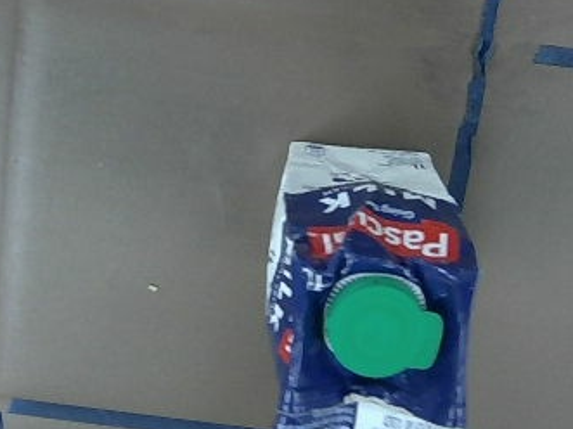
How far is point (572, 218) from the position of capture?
0.429 m

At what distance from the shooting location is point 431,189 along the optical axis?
0.350 m

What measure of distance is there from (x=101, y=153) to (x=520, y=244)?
0.230 m

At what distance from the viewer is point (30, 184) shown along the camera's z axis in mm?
432

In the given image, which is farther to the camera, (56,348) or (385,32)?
(56,348)

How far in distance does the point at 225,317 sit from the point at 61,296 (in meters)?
0.091

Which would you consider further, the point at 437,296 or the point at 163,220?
the point at 163,220

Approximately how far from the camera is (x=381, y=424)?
0.259m

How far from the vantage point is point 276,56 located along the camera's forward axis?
41.0 cm

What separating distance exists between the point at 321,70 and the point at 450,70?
0.067 metres

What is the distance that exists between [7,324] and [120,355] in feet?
0.212

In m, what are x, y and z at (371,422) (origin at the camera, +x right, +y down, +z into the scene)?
(0.027, 0.066, 0.260)

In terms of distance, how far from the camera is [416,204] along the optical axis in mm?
283

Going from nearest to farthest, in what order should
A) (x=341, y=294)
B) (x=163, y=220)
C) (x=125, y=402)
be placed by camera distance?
(x=341, y=294)
(x=163, y=220)
(x=125, y=402)

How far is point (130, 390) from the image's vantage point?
1.517 ft

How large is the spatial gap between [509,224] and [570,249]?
3.7cm

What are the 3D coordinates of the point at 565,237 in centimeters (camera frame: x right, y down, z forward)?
(15.0, 1.3, 43.2)

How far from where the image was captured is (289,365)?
0.821 feet

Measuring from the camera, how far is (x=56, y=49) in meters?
0.412

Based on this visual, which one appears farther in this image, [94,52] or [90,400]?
[90,400]

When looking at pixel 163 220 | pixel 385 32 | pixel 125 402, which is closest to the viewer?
pixel 385 32

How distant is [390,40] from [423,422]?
0.708 feet

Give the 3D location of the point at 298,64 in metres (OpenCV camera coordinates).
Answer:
(0.006, -0.077, 0.411)
